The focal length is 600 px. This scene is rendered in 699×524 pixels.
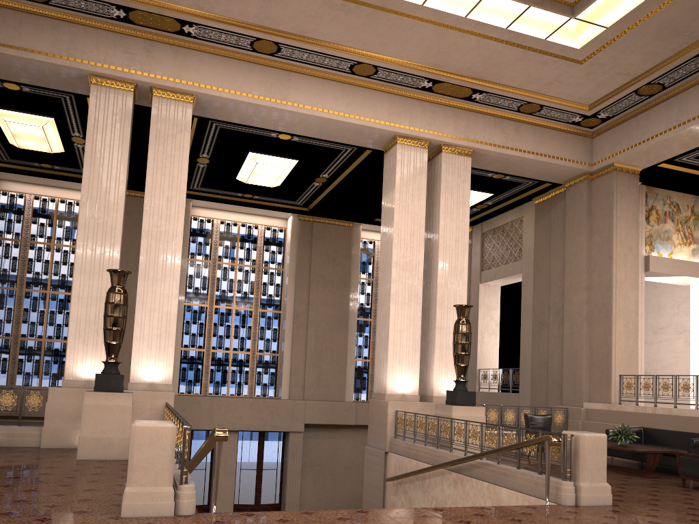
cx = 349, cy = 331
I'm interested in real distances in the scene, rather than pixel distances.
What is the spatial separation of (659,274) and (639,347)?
1911 mm

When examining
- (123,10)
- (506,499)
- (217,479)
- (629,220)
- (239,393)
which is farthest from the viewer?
(239,393)

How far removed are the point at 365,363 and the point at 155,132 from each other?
10.8 metres

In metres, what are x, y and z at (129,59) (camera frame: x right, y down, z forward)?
(-3.83, -4.73, 10.47)

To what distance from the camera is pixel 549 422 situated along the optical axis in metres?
11.9

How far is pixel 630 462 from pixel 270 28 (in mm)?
10417

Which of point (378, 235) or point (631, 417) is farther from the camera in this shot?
point (378, 235)

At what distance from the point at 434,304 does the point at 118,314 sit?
627 centimetres

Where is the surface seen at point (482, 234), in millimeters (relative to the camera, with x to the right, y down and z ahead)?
(4056, -2954, 18374)

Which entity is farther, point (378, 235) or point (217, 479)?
point (378, 235)

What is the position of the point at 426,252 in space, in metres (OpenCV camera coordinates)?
(1.66, -1.69, 13.00)

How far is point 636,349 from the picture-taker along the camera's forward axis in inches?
515

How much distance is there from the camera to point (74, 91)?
11030 millimetres

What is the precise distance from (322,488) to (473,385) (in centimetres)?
557

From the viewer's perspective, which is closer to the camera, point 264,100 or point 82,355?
point 82,355

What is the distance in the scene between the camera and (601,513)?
642 cm

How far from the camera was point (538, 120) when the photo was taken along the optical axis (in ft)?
43.4

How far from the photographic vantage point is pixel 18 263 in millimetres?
16433

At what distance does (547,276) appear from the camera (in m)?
15.1

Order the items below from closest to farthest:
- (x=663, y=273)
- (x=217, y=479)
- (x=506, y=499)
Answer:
(x=217, y=479) < (x=506, y=499) < (x=663, y=273)

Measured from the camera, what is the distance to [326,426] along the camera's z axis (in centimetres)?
1866

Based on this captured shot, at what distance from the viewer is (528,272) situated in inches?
627

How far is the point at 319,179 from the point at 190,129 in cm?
517
